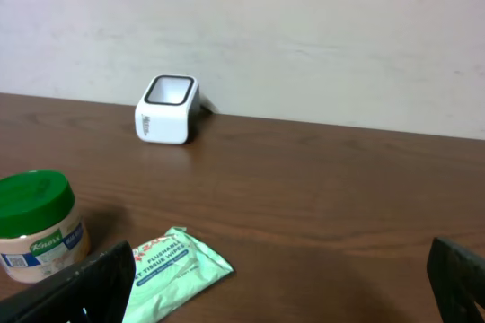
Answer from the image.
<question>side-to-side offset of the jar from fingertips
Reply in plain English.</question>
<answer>From here, 0.192 m to the left.</answer>
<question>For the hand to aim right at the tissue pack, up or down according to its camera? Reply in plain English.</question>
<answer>That's a move down.</answer>
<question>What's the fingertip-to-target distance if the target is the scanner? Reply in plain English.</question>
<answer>About 0.423 m straight-line.</answer>
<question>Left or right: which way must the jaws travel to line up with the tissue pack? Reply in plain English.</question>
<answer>Looks like left.</answer>
